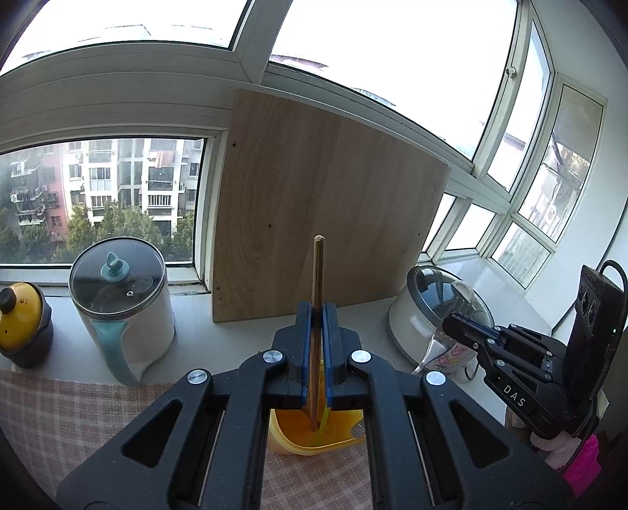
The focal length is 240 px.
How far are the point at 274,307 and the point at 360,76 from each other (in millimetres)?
528

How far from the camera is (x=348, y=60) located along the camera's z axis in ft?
1.26

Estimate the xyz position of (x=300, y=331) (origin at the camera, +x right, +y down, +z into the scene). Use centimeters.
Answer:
(-0.6, 3.4, 9.3)

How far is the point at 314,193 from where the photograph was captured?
40.4 cm

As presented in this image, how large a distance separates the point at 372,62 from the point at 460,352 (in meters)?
0.65

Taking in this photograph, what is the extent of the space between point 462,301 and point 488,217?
1081 millimetres

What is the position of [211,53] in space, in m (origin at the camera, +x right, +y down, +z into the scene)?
(-0.143, -0.270, 0.231)

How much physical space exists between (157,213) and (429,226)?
66.8cm

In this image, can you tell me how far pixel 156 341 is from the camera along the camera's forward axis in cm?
29.1

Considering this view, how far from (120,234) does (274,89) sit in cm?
40.7

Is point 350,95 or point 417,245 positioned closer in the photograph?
point 350,95

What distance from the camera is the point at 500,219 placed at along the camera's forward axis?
121.8cm

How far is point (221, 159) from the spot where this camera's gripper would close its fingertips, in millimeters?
284

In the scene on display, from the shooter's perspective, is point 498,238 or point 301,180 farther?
point 498,238

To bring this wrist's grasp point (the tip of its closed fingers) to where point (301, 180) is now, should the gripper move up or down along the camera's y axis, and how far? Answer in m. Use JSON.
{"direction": "up", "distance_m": 0.143}

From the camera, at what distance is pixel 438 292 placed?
1.653 feet

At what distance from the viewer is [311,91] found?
0.37 meters

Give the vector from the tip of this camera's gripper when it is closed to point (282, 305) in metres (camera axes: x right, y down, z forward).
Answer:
(-0.068, 0.085, 0.362)

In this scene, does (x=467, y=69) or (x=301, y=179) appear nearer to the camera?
(x=301, y=179)

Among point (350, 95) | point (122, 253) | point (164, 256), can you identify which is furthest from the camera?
point (164, 256)

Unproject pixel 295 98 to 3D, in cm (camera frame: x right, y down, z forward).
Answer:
(-3.0, -22.6, 31.4)

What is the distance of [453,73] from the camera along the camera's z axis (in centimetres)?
49.3

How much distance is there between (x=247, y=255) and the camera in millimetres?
398

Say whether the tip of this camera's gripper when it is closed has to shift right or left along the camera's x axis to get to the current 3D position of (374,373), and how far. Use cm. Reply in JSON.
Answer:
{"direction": "right", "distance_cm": 2.0}

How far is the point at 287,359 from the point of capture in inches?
3.08

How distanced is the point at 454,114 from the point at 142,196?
2.877 feet

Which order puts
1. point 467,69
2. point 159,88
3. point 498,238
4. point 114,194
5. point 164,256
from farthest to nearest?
point 498,238
point 467,69
point 164,256
point 114,194
point 159,88
